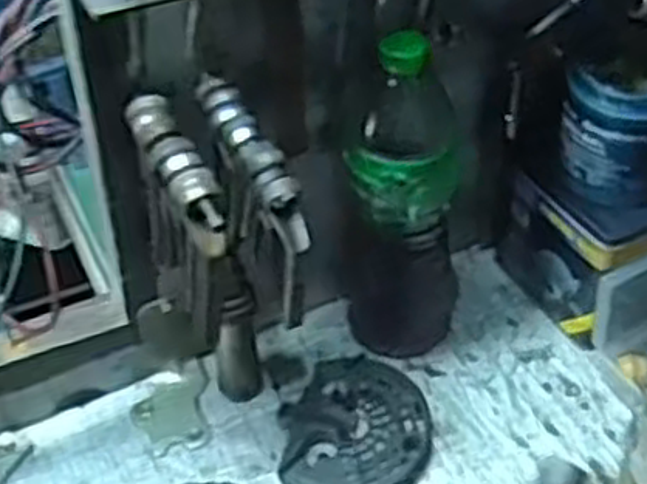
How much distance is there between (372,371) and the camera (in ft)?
2.601

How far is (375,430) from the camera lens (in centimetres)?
75.3

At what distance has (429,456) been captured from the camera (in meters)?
0.747

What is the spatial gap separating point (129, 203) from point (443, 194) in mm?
204

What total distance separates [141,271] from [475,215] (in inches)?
11.46

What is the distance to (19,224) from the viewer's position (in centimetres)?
71.6

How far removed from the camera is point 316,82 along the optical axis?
68.0 centimetres

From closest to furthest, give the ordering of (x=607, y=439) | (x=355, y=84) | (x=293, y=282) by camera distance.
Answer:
1. (x=293, y=282)
2. (x=355, y=84)
3. (x=607, y=439)

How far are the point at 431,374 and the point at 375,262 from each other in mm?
99

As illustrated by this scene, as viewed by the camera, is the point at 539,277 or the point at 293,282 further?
the point at 539,277

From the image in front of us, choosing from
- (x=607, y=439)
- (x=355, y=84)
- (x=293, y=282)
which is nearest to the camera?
(x=293, y=282)

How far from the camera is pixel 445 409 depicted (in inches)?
30.63

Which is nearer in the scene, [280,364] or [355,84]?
[355,84]

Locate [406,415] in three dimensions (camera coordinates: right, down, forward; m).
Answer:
(0.060, 0.125, 0.767)

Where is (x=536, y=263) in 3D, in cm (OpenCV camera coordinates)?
(16.8, 1.7, 82.3)

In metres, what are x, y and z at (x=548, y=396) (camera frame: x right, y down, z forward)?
(0.169, 0.116, 0.786)

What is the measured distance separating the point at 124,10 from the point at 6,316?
0.905 feet

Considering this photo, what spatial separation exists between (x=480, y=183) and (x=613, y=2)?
0.609 feet

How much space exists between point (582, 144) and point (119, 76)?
0.322 metres

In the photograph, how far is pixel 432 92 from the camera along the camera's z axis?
2.184 feet

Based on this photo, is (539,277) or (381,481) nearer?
(381,481)

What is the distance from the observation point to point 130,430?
2.545 ft

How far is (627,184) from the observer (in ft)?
2.397
